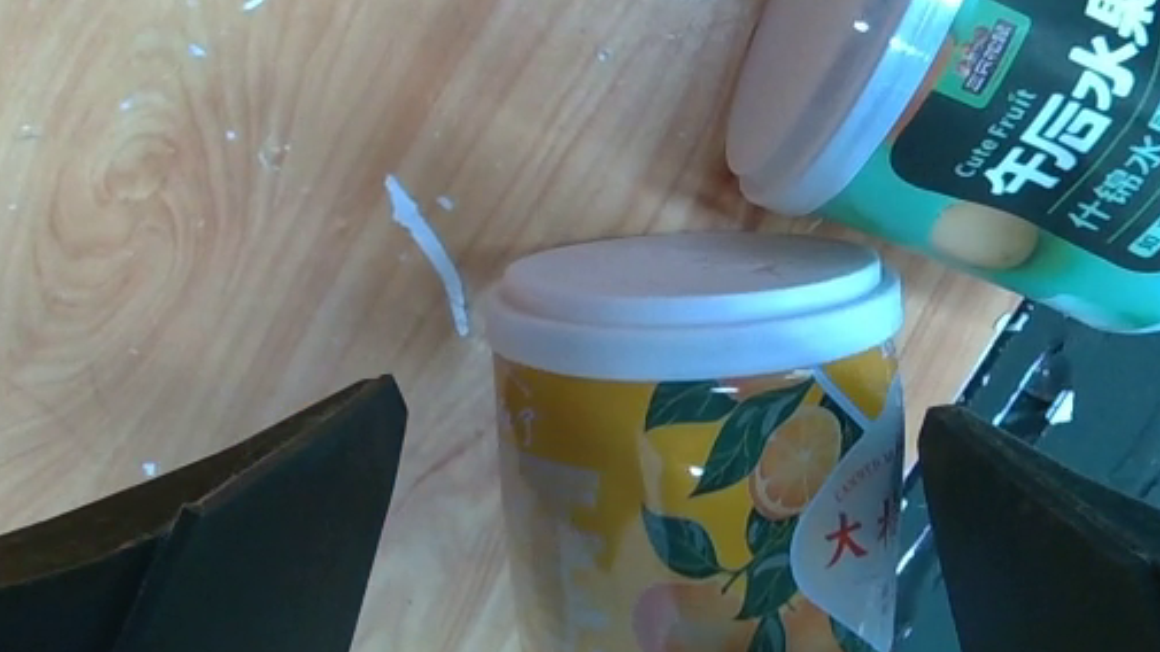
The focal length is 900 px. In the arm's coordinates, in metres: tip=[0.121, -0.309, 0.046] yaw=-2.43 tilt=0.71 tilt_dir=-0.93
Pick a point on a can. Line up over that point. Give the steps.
Can: pixel (701, 393)
Spot straight below the gripper: (657, 411)
Error right in the image ≈ 0.005 m
Error up in the image ≈ 0.012 m
Image right, in the arm's axes = (cos(yaw), sin(yaw)) = (cos(-2.43), sin(-2.43)) = (-0.757, -0.653)
Image up, in the arm's axes = (-sin(yaw), cos(yaw)) = (0.653, -0.757)
Move = error right × image right + error up × image up = 0.005 × (-0.757, -0.653) + 0.012 × (0.653, -0.757) = (0.004, -0.012) m
New position = tip + move = (0.121, -0.309) + (0.004, -0.012) = (0.125, -0.321) m
Length of the move = √(0.004² + (-0.012)²) = 0.013 m
Lined up already (within 0.02 m)? 0.013 < 0.02, so yes
